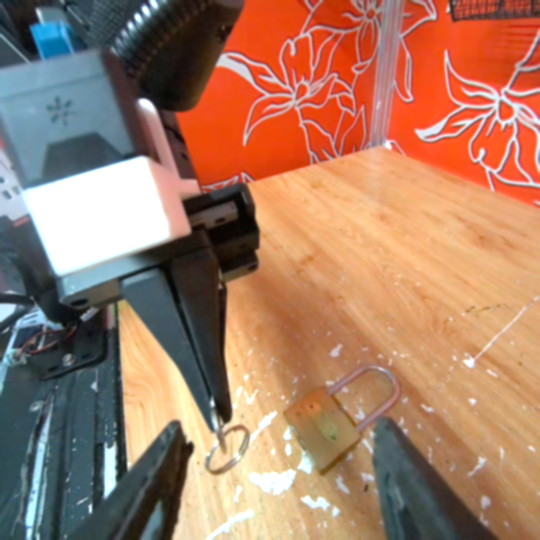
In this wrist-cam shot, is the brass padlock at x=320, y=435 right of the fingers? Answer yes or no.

Yes.

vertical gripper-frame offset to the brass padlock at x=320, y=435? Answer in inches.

Target offset 6.3 in down.

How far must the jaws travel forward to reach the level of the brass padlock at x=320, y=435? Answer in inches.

4.3 in along the approach axis.

